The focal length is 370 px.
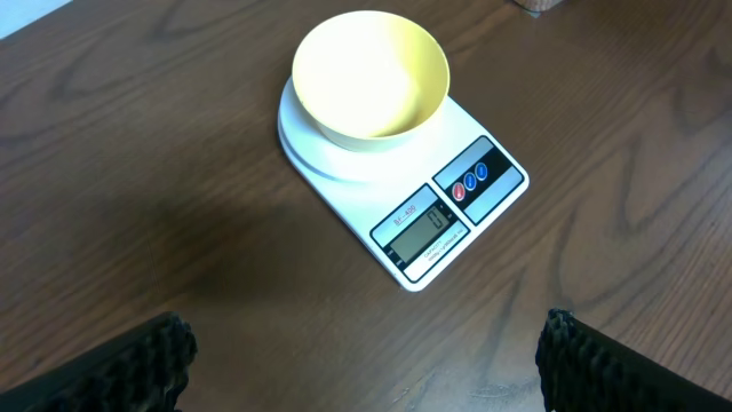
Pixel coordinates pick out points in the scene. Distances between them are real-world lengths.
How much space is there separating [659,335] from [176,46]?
52.4cm

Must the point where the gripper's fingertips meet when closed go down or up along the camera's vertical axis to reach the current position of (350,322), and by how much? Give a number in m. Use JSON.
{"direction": "down", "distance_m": 0.058}

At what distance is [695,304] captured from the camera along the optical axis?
0.310m

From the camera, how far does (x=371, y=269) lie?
31.1 centimetres

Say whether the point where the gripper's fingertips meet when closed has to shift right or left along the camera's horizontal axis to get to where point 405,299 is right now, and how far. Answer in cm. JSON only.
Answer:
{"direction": "right", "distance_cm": 3.0}

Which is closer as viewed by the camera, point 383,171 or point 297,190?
point 383,171

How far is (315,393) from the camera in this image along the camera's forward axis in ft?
0.907

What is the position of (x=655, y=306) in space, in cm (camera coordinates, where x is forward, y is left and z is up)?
(30.8, -24.0, -8.4)

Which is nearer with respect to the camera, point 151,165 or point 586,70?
point 151,165

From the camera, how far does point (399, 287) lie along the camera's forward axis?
30.6 centimetres

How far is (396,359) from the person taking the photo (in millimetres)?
287

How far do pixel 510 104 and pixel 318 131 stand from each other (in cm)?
20.1

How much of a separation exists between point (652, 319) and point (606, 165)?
0.142 metres

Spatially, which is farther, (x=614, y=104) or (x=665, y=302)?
(x=614, y=104)

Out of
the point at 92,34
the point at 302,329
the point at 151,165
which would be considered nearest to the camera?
the point at 302,329

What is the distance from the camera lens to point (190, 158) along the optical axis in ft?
1.119

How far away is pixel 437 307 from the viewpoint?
0.302 metres

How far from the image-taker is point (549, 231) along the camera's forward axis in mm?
328

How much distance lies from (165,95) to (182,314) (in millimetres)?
214

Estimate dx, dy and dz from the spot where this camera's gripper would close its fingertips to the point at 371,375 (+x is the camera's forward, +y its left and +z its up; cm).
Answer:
(18.7, -0.2, -9.6)

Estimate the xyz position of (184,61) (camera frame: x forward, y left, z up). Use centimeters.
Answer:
(38.0, 19.1, 14.9)

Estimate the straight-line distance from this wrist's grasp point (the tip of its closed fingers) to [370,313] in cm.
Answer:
21.0

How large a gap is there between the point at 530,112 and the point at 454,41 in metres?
0.113

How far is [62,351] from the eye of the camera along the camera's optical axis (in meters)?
0.280

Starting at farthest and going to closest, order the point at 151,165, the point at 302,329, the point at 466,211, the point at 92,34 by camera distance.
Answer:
the point at 92,34 > the point at 151,165 > the point at 466,211 > the point at 302,329

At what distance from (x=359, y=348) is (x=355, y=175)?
13.6 centimetres

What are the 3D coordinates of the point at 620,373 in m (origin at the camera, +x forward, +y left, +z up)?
(0.068, -0.047, -0.031)
